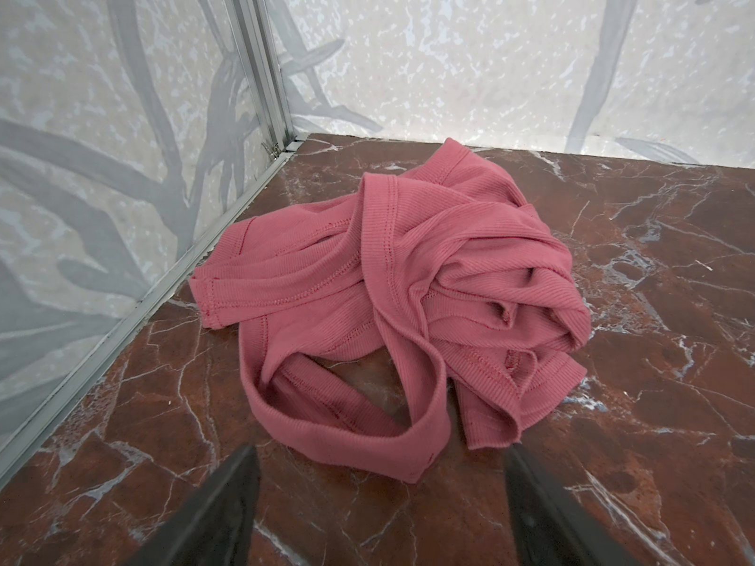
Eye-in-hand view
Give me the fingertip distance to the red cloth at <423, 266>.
11.3 centimeters.
